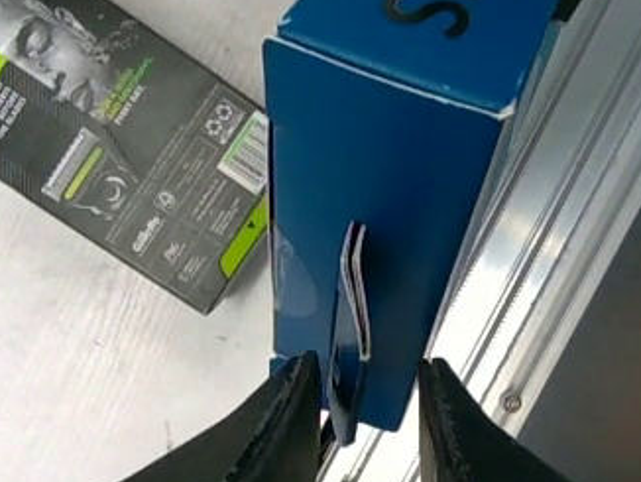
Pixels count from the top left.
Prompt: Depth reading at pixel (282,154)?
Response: 121 millimetres

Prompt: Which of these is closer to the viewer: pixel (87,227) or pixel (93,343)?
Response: Pixel (87,227)

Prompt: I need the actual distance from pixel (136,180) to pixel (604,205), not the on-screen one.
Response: 248 millimetres

